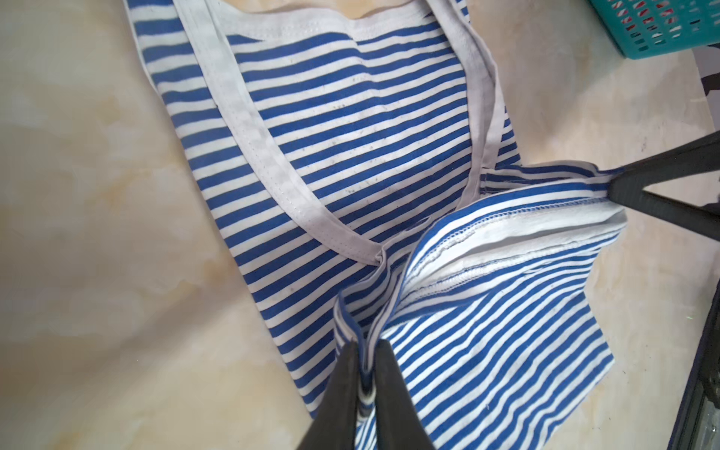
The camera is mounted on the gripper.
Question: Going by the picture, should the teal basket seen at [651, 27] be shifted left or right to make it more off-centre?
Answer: Right

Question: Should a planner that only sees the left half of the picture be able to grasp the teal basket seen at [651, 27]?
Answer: No

